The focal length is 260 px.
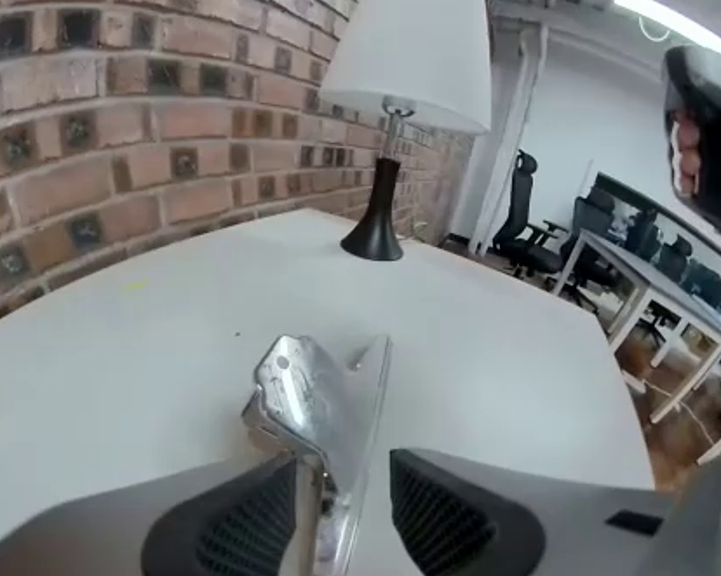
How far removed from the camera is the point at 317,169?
0.584m

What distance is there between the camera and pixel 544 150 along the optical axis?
7.079 feet

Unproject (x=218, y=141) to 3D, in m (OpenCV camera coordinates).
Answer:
(-0.206, -0.227, 0.341)

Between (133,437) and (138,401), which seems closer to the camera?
(133,437)

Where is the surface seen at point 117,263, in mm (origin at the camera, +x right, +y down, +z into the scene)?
(-301, -40, 251)

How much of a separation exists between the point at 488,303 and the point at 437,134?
1327mm

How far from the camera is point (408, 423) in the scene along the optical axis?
15.8 cm

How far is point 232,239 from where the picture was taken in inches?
14.12

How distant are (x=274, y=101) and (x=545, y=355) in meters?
0.550

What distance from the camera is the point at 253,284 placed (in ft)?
0.871

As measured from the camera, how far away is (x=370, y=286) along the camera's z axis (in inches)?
12.09

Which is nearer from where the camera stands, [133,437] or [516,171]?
[133,437]

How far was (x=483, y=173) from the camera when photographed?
2.578 meters

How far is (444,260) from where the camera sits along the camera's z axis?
0.427 m

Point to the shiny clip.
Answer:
(319,432)

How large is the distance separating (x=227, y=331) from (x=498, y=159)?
2.823m

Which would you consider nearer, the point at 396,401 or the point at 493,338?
the point at 396,401

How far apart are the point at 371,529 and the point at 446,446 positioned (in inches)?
2.75
